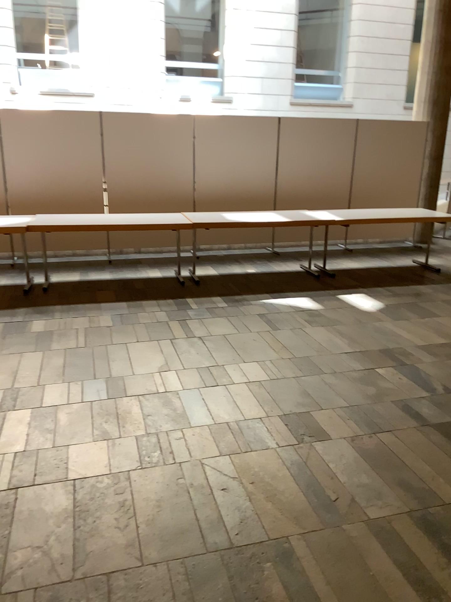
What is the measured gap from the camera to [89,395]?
3.16 metres

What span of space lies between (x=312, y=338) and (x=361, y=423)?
1.31 m

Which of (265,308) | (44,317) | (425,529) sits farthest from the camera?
(265,308)

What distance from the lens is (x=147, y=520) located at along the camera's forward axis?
212 cm

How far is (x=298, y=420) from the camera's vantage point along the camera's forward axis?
290cm

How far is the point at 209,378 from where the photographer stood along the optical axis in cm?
342

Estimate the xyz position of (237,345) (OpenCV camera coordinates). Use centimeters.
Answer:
(10, 41, 397)

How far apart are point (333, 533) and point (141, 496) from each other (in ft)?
2.81

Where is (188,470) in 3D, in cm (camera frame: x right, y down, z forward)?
(-18, 86, 245)

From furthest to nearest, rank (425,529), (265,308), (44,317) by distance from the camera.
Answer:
(265,308)
(44,317)
(425,529)

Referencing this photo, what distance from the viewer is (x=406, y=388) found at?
333 cm

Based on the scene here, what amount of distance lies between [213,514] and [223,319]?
2508 mm

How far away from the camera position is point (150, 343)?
3986mm

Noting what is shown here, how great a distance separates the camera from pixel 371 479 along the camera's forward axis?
2.39 m

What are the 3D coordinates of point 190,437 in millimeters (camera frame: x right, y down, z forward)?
(-188, 782, 2730)

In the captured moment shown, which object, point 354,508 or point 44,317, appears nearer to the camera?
point 354,508

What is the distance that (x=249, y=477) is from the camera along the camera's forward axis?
7.87ft

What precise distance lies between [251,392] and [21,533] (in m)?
1.60

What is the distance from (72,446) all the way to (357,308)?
3.19 metres

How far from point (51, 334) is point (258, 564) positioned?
111 inches

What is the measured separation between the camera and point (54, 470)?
2.43m
